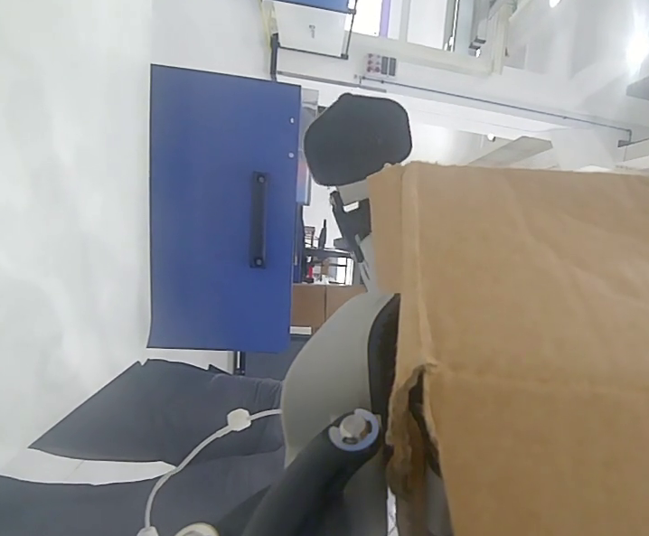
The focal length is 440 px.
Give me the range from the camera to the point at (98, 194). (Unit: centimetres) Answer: 47.8 centimetres, roughly.
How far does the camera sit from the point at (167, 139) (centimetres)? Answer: Maybe 66.4 centimetres.
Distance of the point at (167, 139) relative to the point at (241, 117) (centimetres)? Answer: The distance is about 10.5 centimetres.
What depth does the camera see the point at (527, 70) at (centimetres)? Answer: Roughly 611.2 centimetres.
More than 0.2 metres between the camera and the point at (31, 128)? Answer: yes
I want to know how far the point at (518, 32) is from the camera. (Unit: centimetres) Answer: Roughly 633.6 centimetres from the viewpoint.
